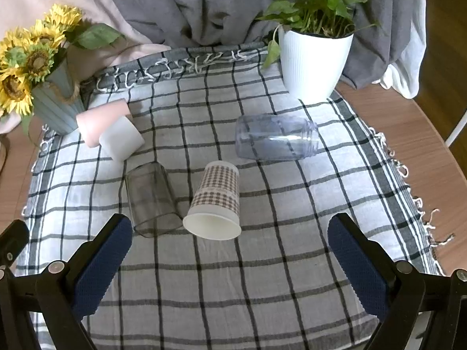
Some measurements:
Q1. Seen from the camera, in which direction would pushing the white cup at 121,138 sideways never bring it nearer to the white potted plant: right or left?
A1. Left

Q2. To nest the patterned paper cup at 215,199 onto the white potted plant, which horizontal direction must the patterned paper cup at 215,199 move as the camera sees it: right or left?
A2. Right

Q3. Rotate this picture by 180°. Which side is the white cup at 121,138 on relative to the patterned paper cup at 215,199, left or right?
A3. Right

